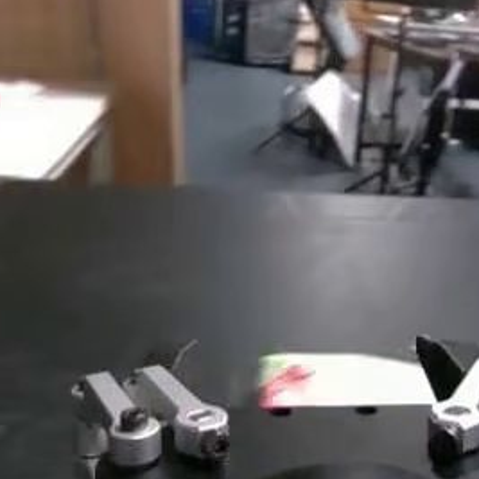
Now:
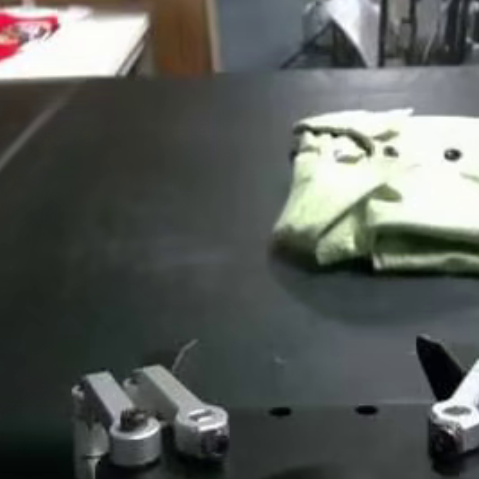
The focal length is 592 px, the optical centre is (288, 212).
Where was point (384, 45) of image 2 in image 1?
[363, 134]
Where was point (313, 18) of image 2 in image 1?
[292, 102]
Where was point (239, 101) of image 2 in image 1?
[183, 231]
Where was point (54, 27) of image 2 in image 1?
out of view
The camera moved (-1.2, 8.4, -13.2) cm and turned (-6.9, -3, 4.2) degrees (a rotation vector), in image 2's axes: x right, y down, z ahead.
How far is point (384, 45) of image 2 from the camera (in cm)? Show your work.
Match in image 1: (363, 134)
Lens distortion: small
Without the rotation = (363, 134) rotated by (6.9, 3, -4.2) degrees = (388, 52)
Disparity in y = 52 - 45 = 7 px, too small to triangulate
Depth by eye ≈ 349.0 cm
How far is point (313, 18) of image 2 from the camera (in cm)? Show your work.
Match in image 1: (292, 102)
Lens distortion: small
Without the rotation = (292, 102) rotated by (6.9, 3, -4.2) degrees = (313, 25)
Disparity in y = 25 - 18 = 7 px, too small to triangulate
Depth by eye ≈ 413.4 cm
